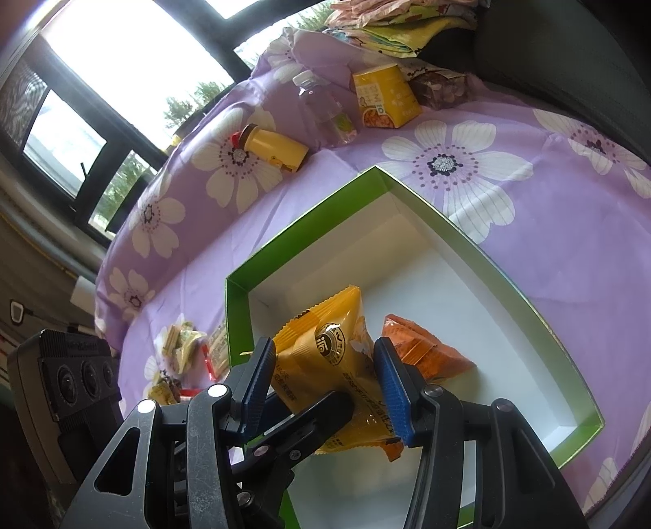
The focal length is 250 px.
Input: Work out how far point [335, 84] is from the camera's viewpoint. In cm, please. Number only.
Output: 37.9
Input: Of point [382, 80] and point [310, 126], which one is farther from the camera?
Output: point [310, 126]
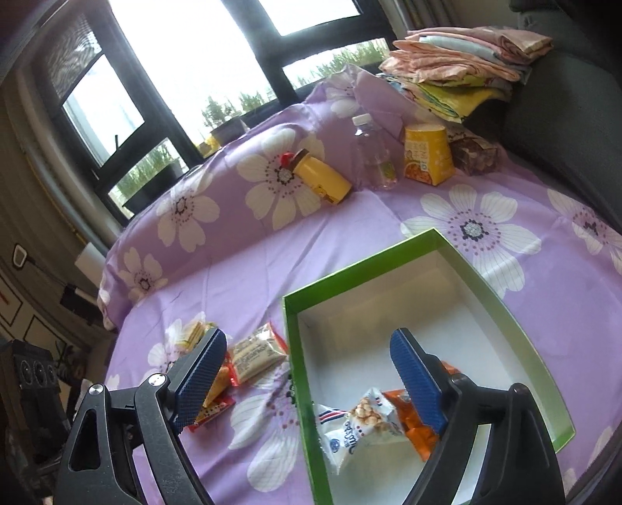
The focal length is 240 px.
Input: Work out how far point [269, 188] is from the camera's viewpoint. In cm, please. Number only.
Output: 55.0
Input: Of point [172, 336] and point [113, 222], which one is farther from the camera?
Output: point [113, 222]
